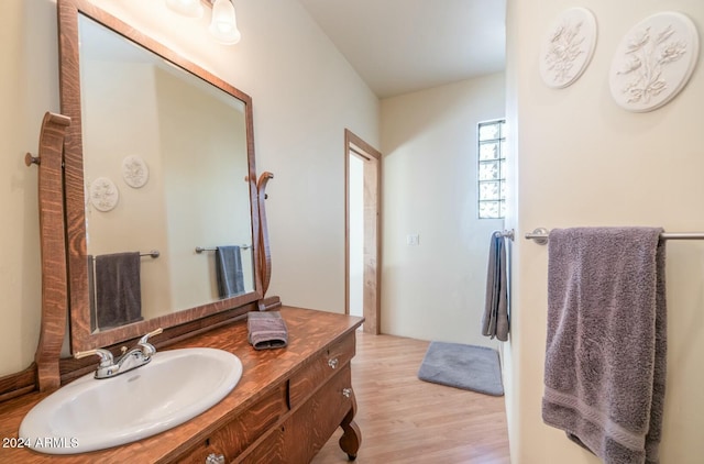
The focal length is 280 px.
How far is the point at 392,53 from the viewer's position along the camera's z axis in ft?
7.79

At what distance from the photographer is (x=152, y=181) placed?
1012 millimetres

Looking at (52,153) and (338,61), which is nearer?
(52,153)

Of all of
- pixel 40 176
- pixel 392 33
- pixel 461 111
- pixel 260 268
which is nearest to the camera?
pixel 40 176

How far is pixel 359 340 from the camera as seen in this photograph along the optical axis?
309 centimetres

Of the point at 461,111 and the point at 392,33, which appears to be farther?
the point at 461,111

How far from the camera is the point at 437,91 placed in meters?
2.96

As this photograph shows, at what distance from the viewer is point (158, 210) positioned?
1.03 m

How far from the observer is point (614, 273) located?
78 cm

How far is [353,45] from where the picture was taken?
2.27 m

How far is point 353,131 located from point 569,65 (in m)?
1.84

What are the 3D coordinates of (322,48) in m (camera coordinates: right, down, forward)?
(-0.22, -1.38, 2.10)

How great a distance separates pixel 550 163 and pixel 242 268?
1.36m

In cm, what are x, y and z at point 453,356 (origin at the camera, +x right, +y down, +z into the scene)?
(95, 117, 262)

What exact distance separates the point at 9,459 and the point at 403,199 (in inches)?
119

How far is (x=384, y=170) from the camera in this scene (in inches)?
129

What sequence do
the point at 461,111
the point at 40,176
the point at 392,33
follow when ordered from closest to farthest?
1. the point at 40,176
2. the point at 392,33
3. the point at 461,111

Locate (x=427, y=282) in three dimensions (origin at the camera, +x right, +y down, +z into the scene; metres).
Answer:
(0.82, 0.55, 3.05)

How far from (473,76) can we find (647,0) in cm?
219

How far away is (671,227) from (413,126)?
2.59 m

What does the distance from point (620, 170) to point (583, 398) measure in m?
0.70

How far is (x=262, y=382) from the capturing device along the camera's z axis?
0.76 metres

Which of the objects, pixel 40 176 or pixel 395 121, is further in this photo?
pixel 395 121
